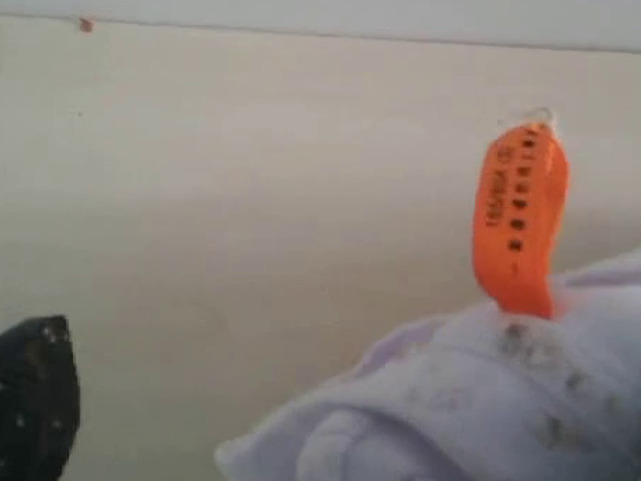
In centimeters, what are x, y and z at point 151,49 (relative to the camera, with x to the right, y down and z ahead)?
(-8.2, -9.3, 33.2)

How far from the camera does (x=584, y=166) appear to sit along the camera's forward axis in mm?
338

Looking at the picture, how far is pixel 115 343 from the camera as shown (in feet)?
0.917

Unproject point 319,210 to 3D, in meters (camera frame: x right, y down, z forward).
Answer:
(0.000, -0.014, 0.312)

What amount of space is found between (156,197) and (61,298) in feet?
0.185

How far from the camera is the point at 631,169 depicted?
1.118ft

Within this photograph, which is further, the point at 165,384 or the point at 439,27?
the point at 439,27

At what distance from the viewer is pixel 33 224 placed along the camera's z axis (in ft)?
0.961

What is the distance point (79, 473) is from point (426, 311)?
147mm

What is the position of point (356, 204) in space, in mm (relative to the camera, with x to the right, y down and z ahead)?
(16, -16, 315)

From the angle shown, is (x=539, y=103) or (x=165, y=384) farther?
(x=539, y=103)

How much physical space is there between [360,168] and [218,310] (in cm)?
9.3

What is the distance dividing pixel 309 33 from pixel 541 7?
0.117 meters

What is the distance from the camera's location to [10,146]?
30.4cm

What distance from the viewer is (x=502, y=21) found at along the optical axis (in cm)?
34.5

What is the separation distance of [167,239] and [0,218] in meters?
0.068

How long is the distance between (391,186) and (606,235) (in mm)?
104

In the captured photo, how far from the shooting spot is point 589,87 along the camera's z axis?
357mm

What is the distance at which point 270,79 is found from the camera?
334 millimetres

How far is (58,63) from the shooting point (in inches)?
12.71
